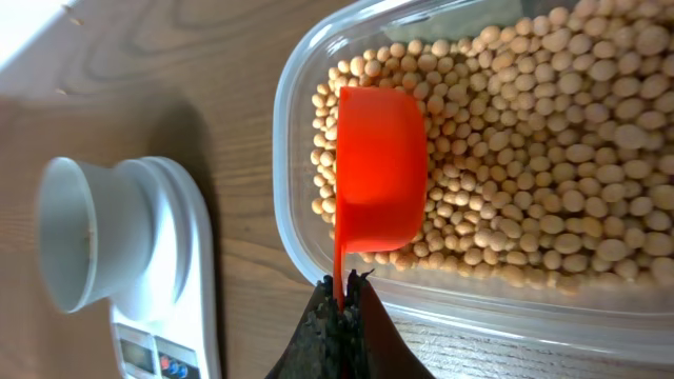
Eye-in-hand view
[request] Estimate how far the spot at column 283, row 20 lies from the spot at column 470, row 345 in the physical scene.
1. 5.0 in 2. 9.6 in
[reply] 2
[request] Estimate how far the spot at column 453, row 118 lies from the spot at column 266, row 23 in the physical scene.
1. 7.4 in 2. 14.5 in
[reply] 1
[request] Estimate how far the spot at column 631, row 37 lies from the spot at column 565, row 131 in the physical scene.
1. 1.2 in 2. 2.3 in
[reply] 1
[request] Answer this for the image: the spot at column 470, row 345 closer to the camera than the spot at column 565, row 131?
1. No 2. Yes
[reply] 1
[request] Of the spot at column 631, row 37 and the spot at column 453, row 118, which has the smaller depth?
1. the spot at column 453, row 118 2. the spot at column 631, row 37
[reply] 2
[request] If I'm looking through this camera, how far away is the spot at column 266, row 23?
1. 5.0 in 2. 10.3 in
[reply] 2
